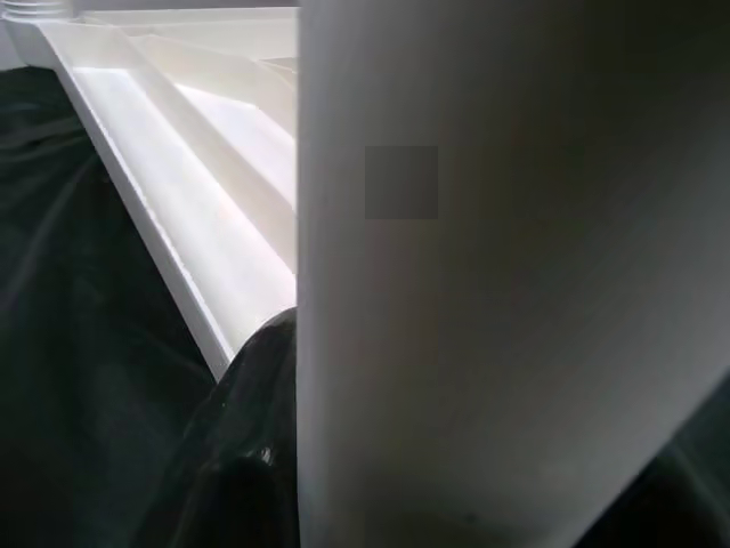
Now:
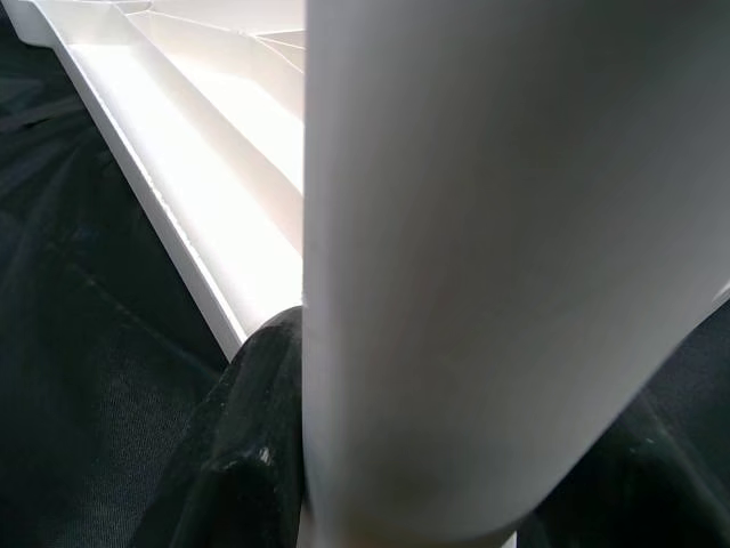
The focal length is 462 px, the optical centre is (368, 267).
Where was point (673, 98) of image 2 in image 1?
out of view
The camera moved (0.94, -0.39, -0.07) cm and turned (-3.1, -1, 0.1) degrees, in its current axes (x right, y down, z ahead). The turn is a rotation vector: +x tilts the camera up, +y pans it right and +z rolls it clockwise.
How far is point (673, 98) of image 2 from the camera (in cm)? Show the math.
Match in image 1: out of view, so can't triangulate
Depth by eye ≈ 4.5 cm
